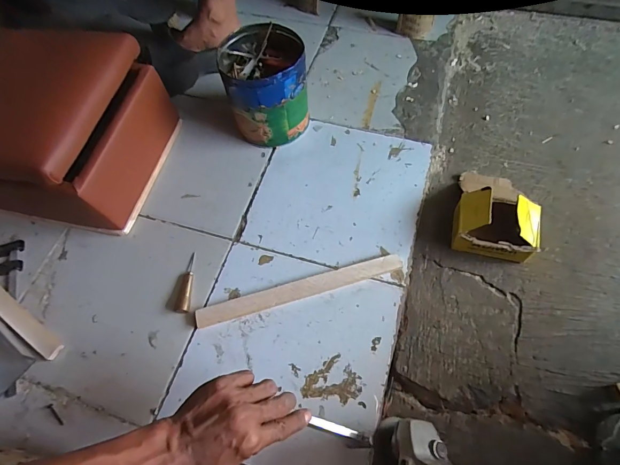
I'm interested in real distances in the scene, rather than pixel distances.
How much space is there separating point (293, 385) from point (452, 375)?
0.747 feet

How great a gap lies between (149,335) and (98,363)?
8.4 cm

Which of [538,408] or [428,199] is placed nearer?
[538,408]

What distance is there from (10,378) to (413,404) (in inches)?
22.68

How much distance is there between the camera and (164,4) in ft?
2.496

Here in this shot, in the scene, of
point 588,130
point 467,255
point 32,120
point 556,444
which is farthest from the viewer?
point 32,120

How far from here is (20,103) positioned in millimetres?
744

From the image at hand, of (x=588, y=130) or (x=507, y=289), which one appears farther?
(x=588, y=130)

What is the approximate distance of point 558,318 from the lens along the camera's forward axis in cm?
53.1

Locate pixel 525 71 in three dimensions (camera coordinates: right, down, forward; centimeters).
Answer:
(46.6, -34.9, 77.5)

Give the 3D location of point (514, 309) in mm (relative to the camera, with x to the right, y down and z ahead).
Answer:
(311, 117, 544)

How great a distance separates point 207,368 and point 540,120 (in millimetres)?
761

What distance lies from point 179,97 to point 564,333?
0.834m

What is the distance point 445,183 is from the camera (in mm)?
663

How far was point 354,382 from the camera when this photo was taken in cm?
50.4

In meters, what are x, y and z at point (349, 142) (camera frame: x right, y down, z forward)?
(0.076, -0.175, 0.695)

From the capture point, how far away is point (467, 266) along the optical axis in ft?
1.917

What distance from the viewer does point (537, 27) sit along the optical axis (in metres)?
0.826

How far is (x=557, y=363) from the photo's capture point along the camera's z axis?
503 mm

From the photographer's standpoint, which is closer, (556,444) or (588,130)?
(556,444)

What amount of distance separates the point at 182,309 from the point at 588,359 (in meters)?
0.591

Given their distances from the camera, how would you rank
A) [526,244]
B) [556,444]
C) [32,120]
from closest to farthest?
[556,444] → [526,244] → [32,120]

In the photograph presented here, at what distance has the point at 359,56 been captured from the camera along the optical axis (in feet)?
2.633
